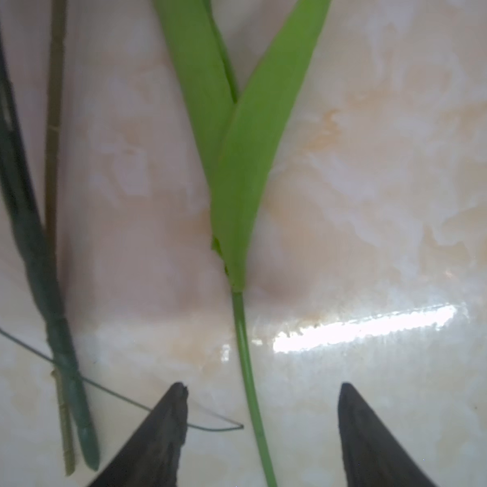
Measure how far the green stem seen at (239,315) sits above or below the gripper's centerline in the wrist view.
up 8 millimetres
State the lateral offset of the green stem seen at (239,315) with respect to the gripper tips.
left 8 millimetres
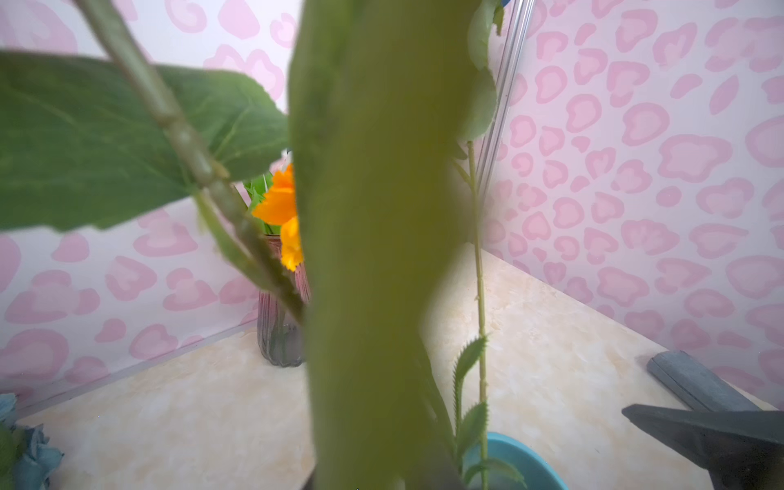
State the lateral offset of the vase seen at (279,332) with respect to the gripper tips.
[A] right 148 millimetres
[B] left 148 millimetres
[B] left 148 millimetres
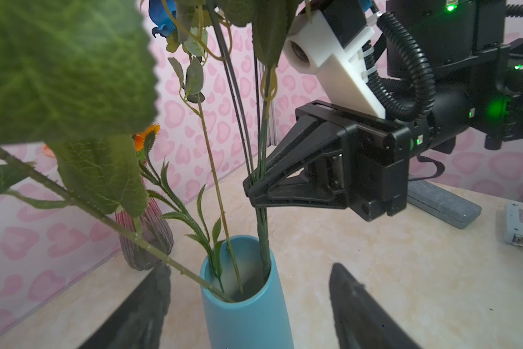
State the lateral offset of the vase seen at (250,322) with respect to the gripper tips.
right 4 millimetres
